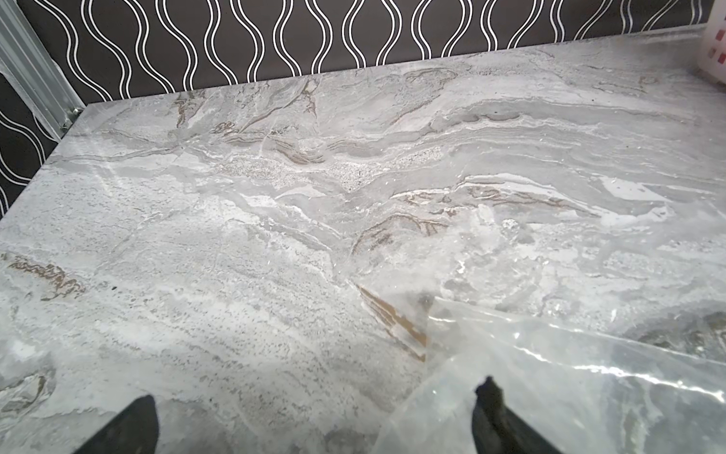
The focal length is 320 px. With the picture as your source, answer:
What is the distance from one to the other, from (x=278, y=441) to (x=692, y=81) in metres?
0.44

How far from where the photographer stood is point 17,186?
30.0 cm

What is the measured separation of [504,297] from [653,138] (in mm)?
196

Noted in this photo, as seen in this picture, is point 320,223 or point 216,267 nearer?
point 216,267

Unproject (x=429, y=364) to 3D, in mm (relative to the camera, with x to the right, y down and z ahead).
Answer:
(32, 63, 165)

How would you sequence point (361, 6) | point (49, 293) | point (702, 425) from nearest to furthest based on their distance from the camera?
point (702, 425) < point (49, 293) < point (361, 6)

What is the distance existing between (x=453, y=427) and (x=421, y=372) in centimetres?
2.4

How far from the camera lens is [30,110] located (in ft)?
1.07

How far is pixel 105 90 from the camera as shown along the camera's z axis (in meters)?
0.37

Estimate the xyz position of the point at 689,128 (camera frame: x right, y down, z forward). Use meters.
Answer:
(0.249, -0.071, 0.291)

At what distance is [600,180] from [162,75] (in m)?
0.45

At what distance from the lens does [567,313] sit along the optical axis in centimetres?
18.5

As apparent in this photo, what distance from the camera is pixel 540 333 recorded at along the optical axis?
178 mm

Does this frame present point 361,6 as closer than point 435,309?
No

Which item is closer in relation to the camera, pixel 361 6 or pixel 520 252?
pixel 520 252

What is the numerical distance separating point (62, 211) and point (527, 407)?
0.33 meters

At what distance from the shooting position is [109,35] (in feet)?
1.09

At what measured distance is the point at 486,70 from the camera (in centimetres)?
36.2

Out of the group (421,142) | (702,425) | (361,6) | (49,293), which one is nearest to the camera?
(702,425)

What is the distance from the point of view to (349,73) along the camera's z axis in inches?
14.41

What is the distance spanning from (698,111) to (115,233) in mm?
468

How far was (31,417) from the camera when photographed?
0.449 feet

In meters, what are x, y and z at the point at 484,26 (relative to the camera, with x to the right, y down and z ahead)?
(0.142, -0.225, 0.416)
